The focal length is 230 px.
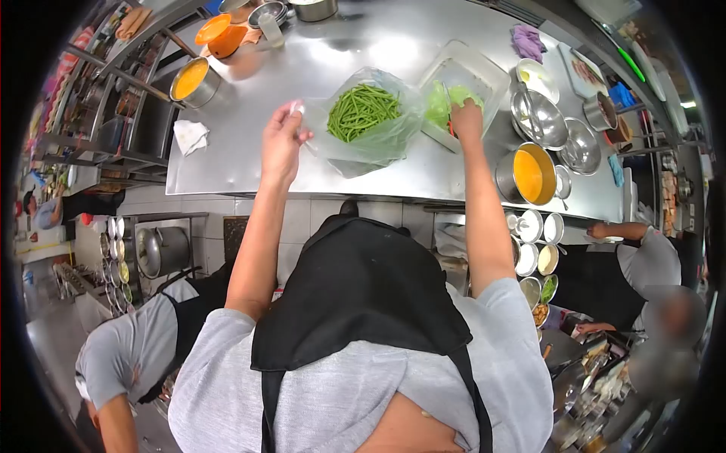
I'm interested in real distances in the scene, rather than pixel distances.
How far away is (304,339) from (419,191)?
0.588 metres

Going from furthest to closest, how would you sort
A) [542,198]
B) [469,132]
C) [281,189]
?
[542,198], [469,132], [281,189]

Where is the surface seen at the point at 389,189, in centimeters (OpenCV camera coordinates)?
(6.3, -12.9, 70.9)

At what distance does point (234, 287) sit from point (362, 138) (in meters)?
0.407

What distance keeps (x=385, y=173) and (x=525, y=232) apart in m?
0.529

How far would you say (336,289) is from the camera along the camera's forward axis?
257mm

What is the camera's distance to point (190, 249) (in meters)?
1.299

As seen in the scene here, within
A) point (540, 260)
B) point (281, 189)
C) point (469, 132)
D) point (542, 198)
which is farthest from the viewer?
point (540, 260)

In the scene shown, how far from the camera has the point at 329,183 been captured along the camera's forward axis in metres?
0.733

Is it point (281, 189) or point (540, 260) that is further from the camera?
point (540, 260)

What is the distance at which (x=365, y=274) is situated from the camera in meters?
0.278

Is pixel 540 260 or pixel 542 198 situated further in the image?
pixel 540 260

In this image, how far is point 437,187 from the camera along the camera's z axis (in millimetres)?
674

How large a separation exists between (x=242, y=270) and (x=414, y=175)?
536mm

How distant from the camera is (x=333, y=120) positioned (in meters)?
0.588

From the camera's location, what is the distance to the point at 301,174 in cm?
67.8

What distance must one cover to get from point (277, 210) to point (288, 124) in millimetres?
144

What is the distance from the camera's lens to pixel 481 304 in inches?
12.06

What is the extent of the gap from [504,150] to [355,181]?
52.3 cm

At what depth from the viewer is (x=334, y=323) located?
7.78 inches

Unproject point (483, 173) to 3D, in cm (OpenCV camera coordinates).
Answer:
(22.9, -11.6, 41.3)

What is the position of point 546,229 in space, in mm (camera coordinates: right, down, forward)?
(686, -7, 706)

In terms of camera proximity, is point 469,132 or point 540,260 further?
point 540,260
